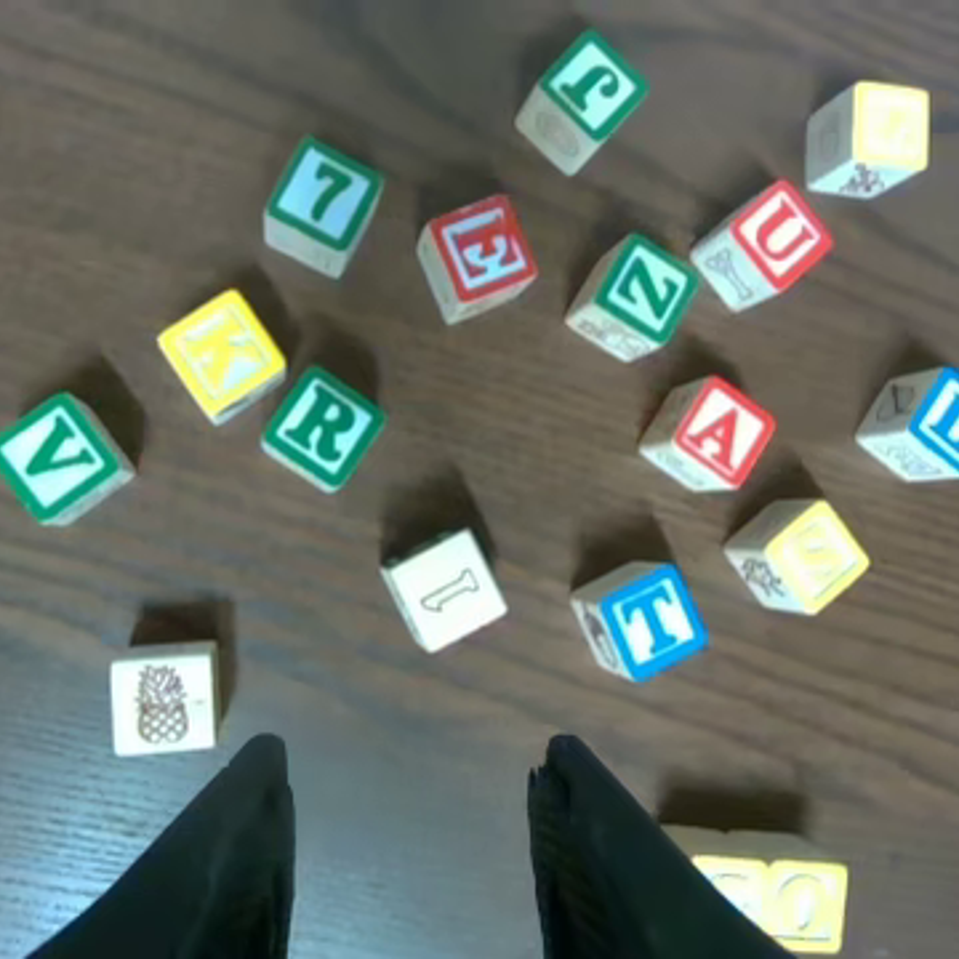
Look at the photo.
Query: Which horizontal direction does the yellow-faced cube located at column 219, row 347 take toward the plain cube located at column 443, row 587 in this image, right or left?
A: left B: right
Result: B
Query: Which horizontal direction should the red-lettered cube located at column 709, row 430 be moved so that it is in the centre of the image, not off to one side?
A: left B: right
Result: A
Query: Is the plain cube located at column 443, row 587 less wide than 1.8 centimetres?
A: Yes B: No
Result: B
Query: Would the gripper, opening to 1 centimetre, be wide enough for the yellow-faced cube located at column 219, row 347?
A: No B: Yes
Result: A
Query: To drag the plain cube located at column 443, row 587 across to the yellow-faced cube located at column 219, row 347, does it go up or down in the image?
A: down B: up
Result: B
